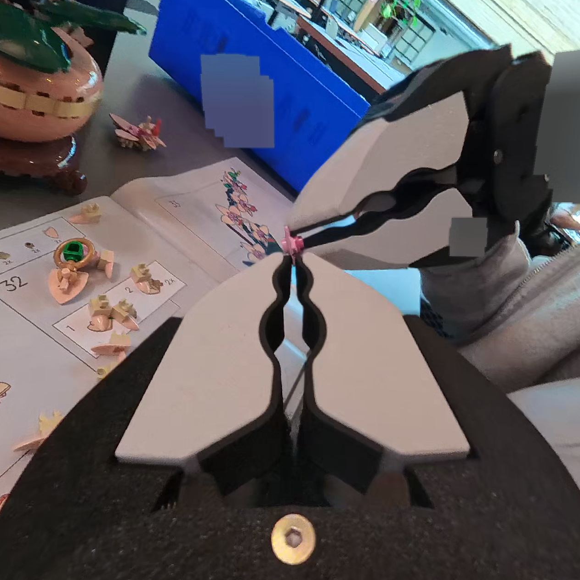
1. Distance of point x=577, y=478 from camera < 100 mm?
no
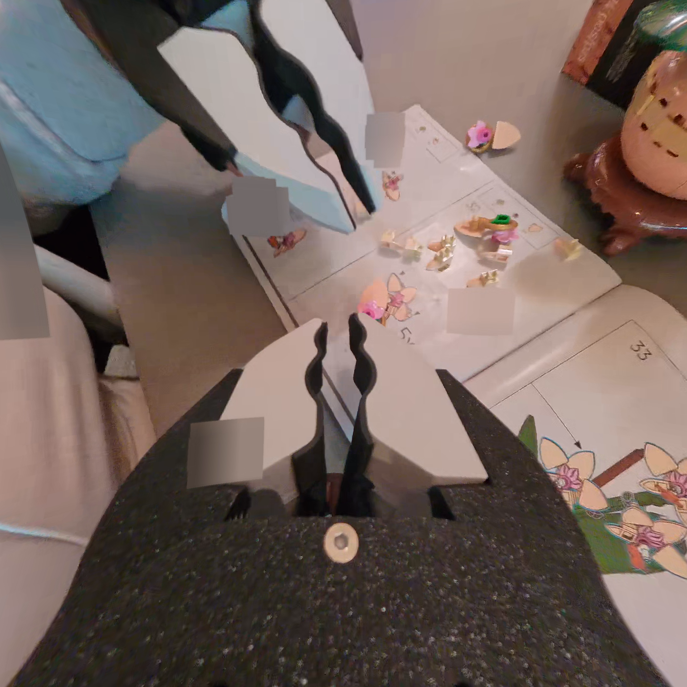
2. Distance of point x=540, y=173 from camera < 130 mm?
no
